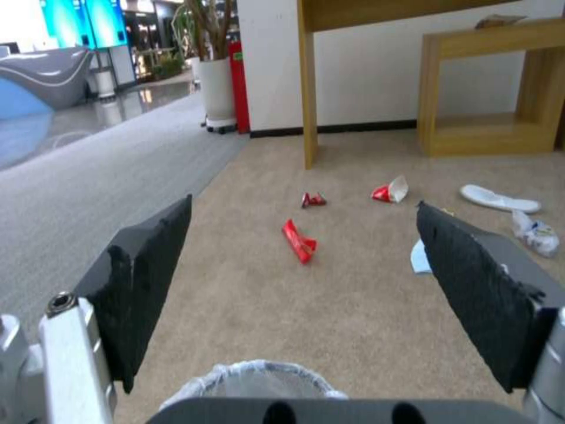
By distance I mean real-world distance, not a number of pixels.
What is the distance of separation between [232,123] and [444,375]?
7.296 ft

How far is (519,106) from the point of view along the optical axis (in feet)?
5.536

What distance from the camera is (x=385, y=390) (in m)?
0.600

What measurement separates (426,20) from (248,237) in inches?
62.18

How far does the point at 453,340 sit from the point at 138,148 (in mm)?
2549

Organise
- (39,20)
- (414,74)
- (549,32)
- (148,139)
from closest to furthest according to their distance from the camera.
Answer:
(549,32) < (414,74) < (148,139) < (39,20)

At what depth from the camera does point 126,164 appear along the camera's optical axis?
217.5cm

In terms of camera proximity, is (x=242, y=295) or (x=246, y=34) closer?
(x=242, y=295)

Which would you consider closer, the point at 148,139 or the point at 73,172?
the point at 73,172

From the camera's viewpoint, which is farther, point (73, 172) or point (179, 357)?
point (73, 172)

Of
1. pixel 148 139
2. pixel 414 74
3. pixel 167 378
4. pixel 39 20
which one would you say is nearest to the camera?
pixel 167 378

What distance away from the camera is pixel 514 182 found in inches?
47.82

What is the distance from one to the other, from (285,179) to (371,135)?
30.28 inches

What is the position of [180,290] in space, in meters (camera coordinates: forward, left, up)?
(0.939, 0.334, -0.189)

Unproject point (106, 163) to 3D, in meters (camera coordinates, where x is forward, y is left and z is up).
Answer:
(2.237, 1.384, 0.293)

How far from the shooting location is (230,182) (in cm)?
161.9

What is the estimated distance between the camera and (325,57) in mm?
2001

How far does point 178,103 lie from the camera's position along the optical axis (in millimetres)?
4345

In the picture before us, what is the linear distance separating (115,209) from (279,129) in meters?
1.209

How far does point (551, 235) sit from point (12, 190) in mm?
2898

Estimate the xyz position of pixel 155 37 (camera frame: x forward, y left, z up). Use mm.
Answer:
(6729, 3007, 3103)

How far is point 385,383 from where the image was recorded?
61.7 centimetres

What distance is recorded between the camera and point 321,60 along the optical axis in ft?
6.609
